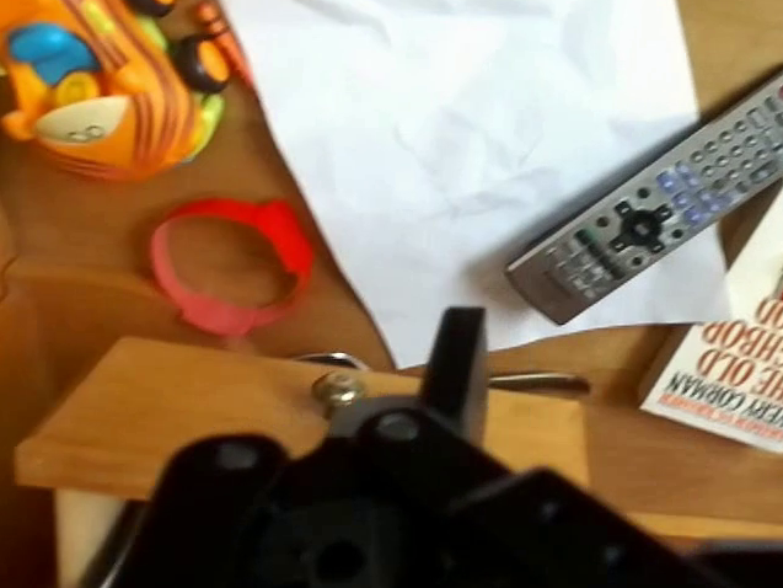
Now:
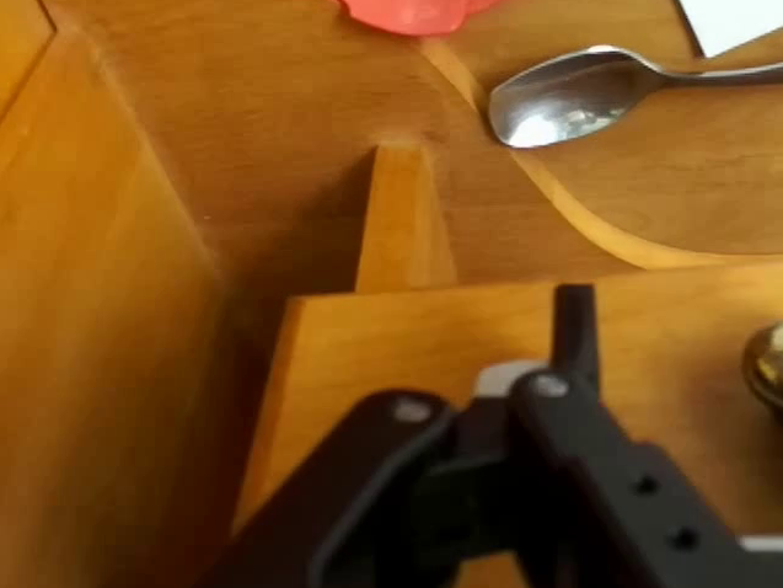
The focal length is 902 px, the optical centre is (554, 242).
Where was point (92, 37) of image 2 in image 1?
[27, 300]
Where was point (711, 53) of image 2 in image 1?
[400, 367]
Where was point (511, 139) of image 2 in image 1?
hidden
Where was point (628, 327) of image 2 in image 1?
hidden
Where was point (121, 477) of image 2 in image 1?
out of view
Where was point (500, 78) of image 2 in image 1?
hidden
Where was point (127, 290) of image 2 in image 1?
[1, 454]
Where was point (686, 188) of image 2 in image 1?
hidden
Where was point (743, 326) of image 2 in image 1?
hidden
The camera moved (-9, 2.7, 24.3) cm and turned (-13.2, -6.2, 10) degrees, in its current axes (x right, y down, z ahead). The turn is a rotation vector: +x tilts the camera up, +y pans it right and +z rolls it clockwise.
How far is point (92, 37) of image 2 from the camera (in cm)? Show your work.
In image 1: (27, 300)
Lens distortion: small
With the camera's turn undone = (27, 300) rotated by (13.2, 6.2, -10) degrees = (149, 173)
Shift in y = 173 - 37 = 136 px
Pixels from centre = 173 - 242 = -69 px
Depth = (focal length · move down - pixels from centre · move ahead) / shift = (902 · 2.7 - (-69) · 24.3) / 136 = (2435.4 - (-1676.7)) / 136 = 4112.1 / 136 = 30.2 cm
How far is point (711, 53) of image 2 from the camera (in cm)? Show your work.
In image 1: (400, 367)
Lens distortion: small
With the camera's turn undone = (400, 367) rotated by (13.2, 6.2, -10) degrees = (505, 175)
Shift in x = 505 - 711 = -206 px
Pixels from centre = 505 - 554 = -49 px
Depth = (focal length · move right - pixels from centre · move ahead) / shift = (902 · (-9) - (-49) · 24.3) / (-206) = (-8118 - (-1190.7)) / (-206) = -6927.3 / (-206) = 33.6 cm
